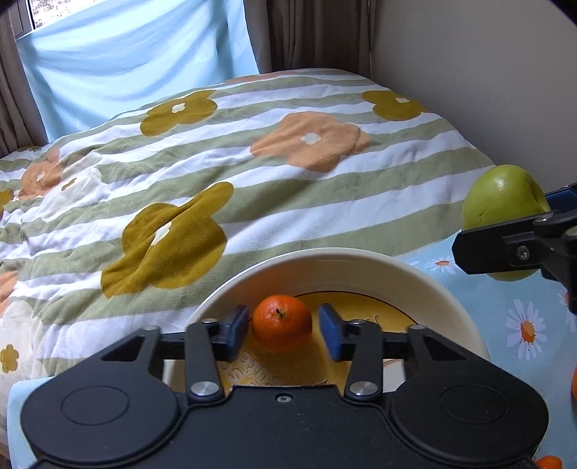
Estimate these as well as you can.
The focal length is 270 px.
### If the arm picks up objects in order from the left of the image to the right, which does it grab first, the orange seen at (281,319) or the green apple?
the orange

### Measuring each object's horizontal distance from the right edge of the image, which is farther, the green apple or the orange seen at (281,319)?
the orange

### If the gripper traveled in a straight line from the camera to each object, which trip would be longer, the green apple or the orange seen at (281,319)?
the orange

### In a depth image where larger numbers mean farther from the camera, which would have the larger value, the green apple or the orange seen at (281,319)?
the orange

### If rows were numbered upward starting from the bottom edge, which of the green apple or the orange seen at (281,319) would be in a higher-numbered row?
the green apple

